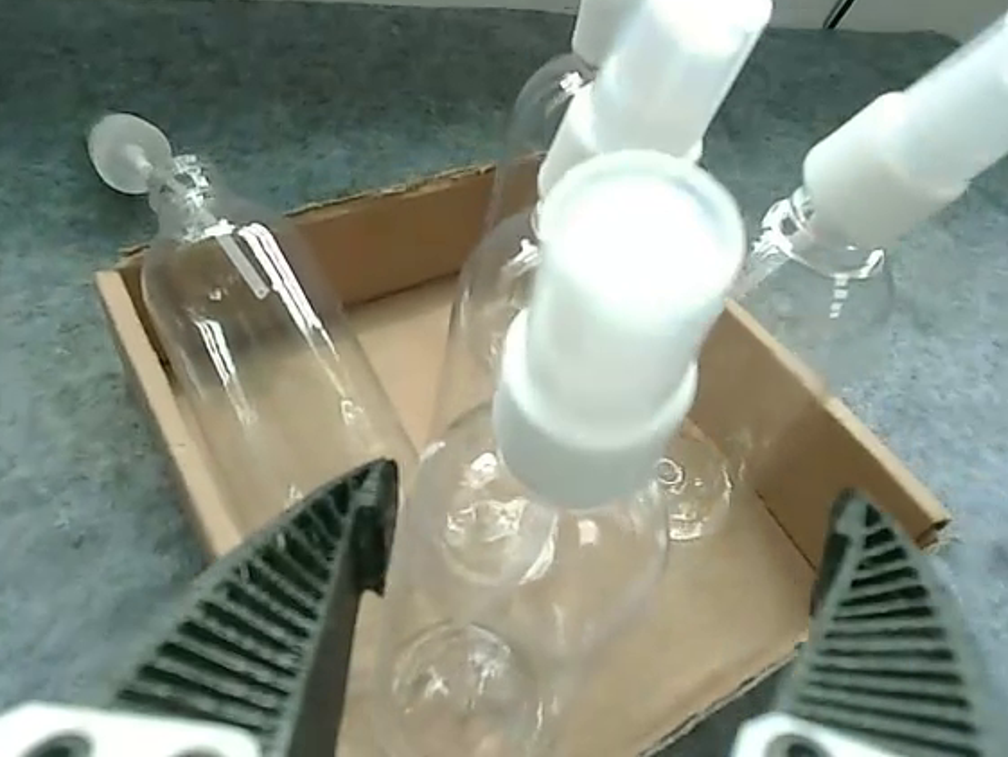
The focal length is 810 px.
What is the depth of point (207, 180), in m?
0.203
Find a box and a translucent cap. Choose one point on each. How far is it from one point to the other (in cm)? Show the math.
Box: pixel (726, 621), depth: about 21.2 cm
Translucent cap: pixel (910, 153), depth: about 13.6 cm
Difference in the image plane: about 10.6 cm
Depth difference = 21.2 - 13.6 = 7.6 cm
Straight-line distance = sqrt(difference in the image plane^2 + depth difference^2) = sqrt(10.6^2 + 7.6^2) = 13.0 cm
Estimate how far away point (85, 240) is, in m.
0.261
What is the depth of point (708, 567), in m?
0.221
